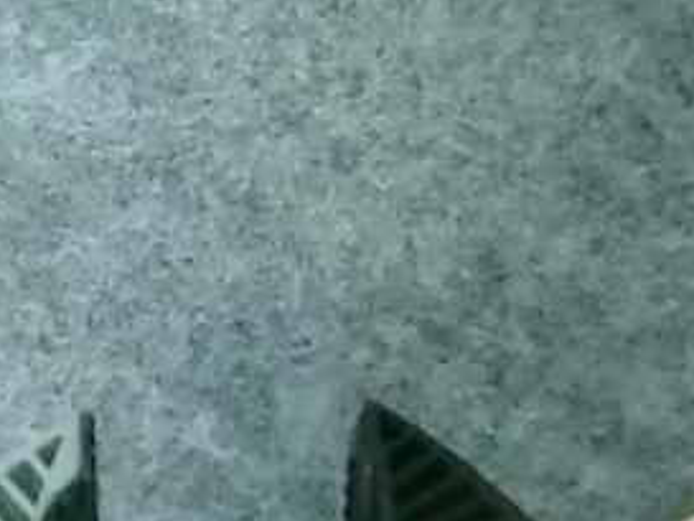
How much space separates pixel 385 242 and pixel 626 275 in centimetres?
3.4

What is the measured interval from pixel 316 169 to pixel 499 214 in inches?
1.03

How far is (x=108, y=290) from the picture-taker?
0.505 ft

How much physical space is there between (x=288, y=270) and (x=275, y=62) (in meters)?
0.029

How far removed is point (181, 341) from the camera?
0.511ft

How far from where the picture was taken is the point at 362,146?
0.522 feet

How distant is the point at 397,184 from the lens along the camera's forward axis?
160mm

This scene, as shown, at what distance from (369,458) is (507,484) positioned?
0.151ft

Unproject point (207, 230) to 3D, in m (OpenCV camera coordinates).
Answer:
(-0.019, -0.004, 0.156)

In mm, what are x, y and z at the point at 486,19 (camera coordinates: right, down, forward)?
(19, -33, 161)

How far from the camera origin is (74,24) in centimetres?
15.2

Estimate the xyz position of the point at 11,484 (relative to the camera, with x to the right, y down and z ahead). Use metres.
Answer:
(-0.034, 0.023, 0.113)

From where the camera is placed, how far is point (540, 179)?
6.43 inches

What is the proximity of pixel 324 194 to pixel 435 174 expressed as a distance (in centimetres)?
1.6

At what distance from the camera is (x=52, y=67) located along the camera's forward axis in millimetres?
152

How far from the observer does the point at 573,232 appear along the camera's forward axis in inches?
6.47

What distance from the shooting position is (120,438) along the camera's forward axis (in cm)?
15.5
